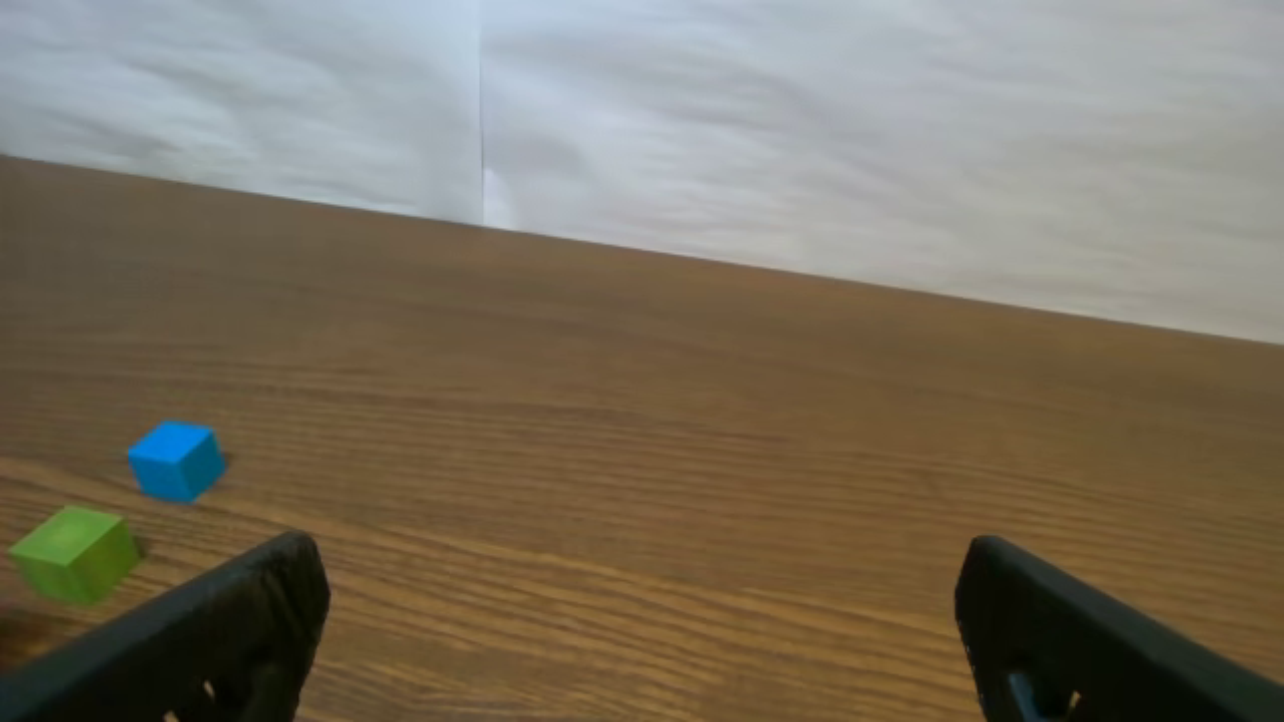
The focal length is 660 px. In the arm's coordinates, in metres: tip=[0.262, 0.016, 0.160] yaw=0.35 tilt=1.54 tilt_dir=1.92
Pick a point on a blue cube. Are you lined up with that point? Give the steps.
Blue cube: pixel (175, 460)
Spot straight below the gripper: below the picture
Offset right in the picture ≈ -0.211 m
Offset up in the picture ≈ 0.171 m
Picture right, in the arm's axes = (cos(yaw), sin(yaw)) = (cos(0.35), sin(0.35)) = (0.939, 0.343)
Picture up, in the arm's axes = (-sin(yaw), cos(yaw)) = (-0.343, 0.939)
Move = offset right × picture right + offset up × picture up = -0.211 × (0.939, 0.343) + 0.171 × (-0.343, 0.939) = (-0.257, 0.088) m
Target = tip + move = (0.262, 0.016) + (-0.257, 0.088) = (0.005, 0.104) m
Distance to move = √((-0.257)² + 0.088²) = 0.272 m
Lined up (within 0.02 m)? 0.272 ≥ 0.02, so no
